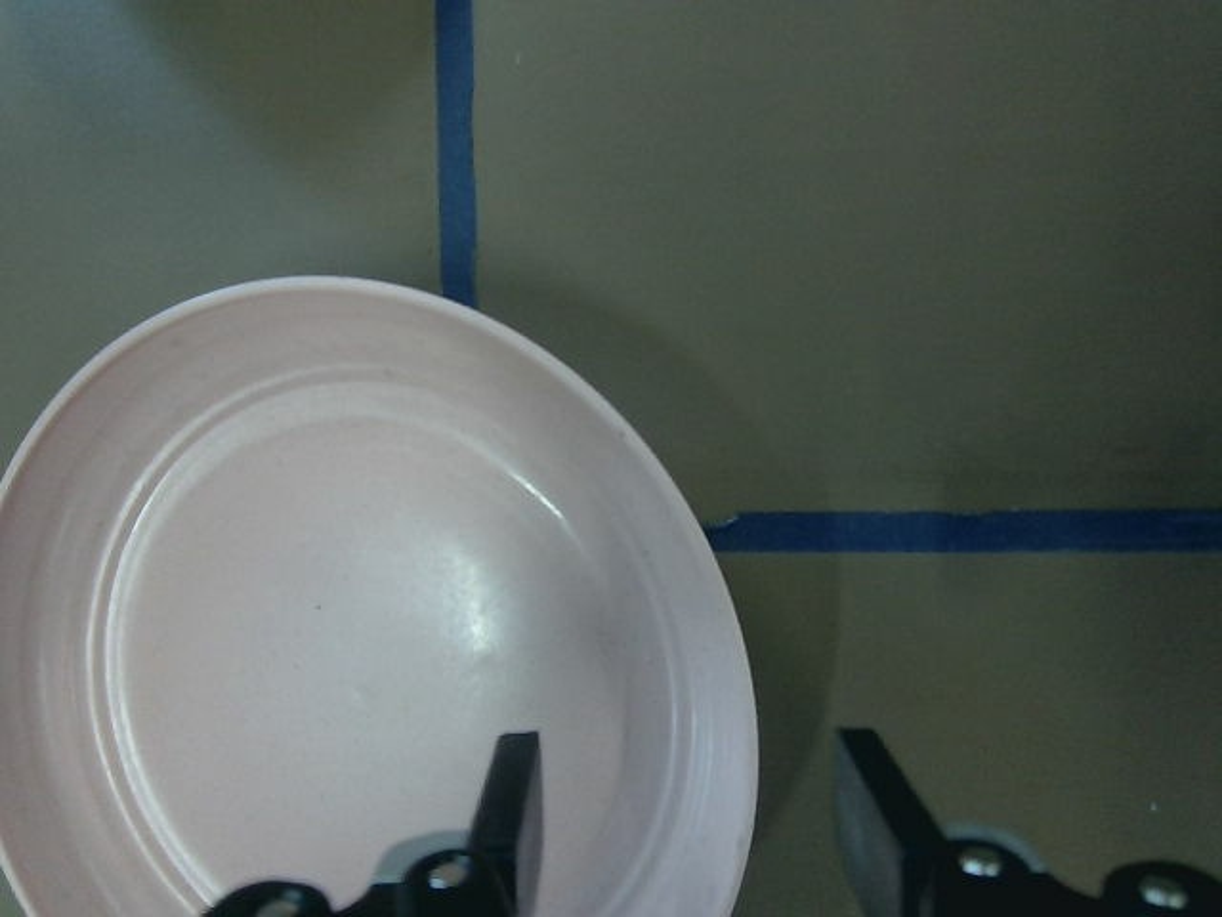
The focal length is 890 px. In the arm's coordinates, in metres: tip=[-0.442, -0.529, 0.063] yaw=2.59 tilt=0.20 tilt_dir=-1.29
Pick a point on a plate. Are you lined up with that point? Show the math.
Plate: at (333, 539)
Where the gripper would land: (703, 702)
Offset right in the image ≈ -0.099 m
Offset up in the image ≈ 0.040 m
Image right, in the arm's axes = (cos(yaw), sin(yaw)) = (cos(2.59), sin(2.59)) = (-0.852, 0.524)
Image up, in the arm's axes = (-sin(yaw), cos(yaw)) = (-0.524, -0.852)
Move = offset right × image right + offset up × image up = -0.099 × (-0.852, 0.524) + 0.040 × (-0.524, -0.852) = (0.063, -0.086) m
Target = tip + move = (-0.442, -0.529) + (0.063, -0.086) = (-0.379, -0.615) m
Distance to move = √(0.063² + (-0.086)²) = 0.107 m
Lined up (within 0.02 m)? 0.107 ≥ 0.02, so no
